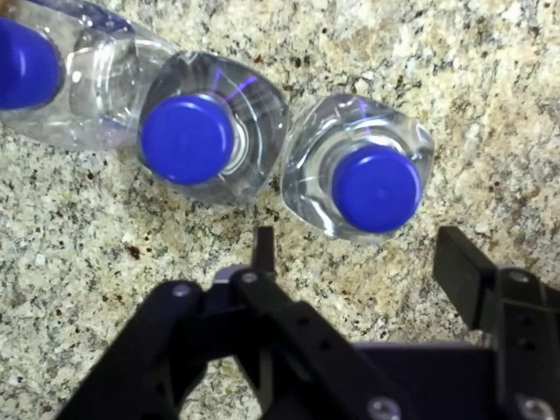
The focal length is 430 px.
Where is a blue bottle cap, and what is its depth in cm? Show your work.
Pixel: (186, 132)
Edges: (141, 140), (233, 140)
Size in pixels = 233 - 141 = 92 px
Physical size ≈ 3.0 cm
Depth = focal length · physical size / size in pixels = 430 · 3.0 / 92 = 14.0 cm
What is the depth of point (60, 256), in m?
0.343
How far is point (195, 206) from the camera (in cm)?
33.2
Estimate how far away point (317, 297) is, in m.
0.347
